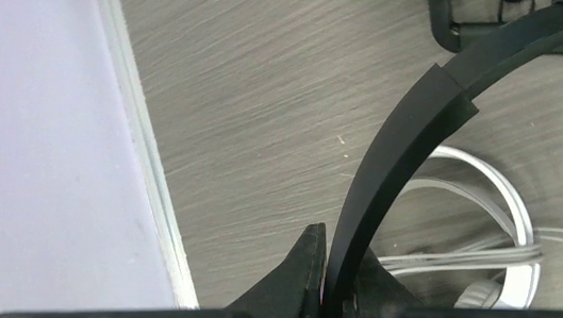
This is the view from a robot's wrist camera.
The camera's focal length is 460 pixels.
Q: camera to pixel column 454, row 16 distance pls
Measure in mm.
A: Approximately 394mm.
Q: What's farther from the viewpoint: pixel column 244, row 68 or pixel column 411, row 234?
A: Pixel column 244, row 68.
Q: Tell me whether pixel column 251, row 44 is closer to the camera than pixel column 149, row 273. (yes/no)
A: Yes.
